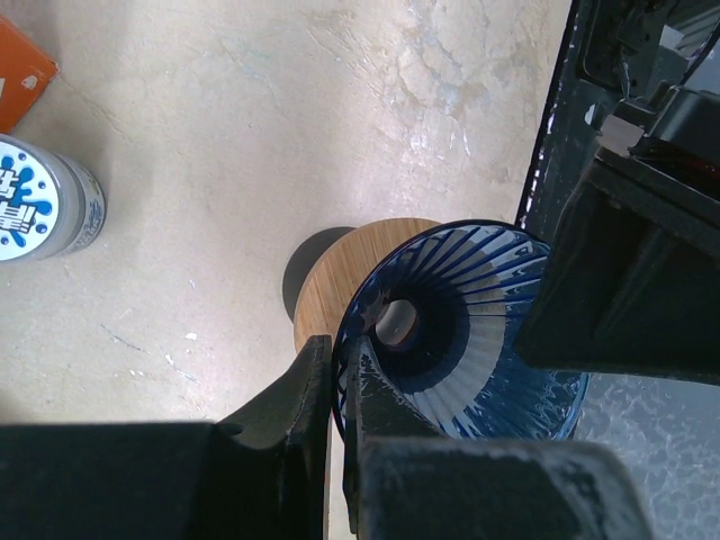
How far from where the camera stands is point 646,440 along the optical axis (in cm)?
43.1

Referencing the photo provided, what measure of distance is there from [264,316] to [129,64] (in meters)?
0.19

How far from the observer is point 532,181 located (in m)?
0.37

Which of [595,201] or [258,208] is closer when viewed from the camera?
[595,201]

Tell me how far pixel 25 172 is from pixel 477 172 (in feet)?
0.97

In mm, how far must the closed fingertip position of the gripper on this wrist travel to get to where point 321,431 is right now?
63

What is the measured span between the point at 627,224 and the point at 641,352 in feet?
0.12

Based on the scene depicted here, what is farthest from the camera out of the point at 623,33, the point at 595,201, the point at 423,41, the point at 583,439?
the point at 583,439

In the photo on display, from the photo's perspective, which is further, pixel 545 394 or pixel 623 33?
pixel 623 33

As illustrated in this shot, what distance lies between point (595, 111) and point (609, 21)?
7.3 centimetres

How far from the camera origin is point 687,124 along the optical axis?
0.287 feet

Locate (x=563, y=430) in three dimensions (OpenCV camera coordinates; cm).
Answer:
(7.1, 5.7, 15.7)

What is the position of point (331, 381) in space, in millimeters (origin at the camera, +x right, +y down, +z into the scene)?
(-8, 26, 107)

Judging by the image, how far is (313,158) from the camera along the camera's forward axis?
1.042 ft

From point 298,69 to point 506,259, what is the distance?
220mm

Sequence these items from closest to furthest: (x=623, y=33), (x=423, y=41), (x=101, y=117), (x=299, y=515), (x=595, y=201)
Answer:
(x=299, y=515) → (x=595, y=201) → (x=101, y=117) → (x=423, y=41) → (x=623, y=33)

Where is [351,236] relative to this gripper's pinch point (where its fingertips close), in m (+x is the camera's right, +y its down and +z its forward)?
(0.002, -0.041, 0.048)

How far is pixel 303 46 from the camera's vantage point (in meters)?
0.31

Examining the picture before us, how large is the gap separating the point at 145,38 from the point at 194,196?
0.10 metres

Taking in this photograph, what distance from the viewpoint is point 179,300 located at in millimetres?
303

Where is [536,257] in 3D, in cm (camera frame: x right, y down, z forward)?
(6.4, -0.6, 16.3)

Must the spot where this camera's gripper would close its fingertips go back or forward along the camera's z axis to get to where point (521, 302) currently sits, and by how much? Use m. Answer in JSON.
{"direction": "forward", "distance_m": 0.030}

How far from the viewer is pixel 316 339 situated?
0.14 m

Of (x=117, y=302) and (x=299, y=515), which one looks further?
(x=117, y=302)

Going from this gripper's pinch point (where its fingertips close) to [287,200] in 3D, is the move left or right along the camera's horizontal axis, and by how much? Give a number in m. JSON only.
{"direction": "left", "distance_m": 0.048}

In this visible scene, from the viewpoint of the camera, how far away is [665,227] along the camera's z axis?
0.10m

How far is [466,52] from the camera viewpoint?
13.44 inches
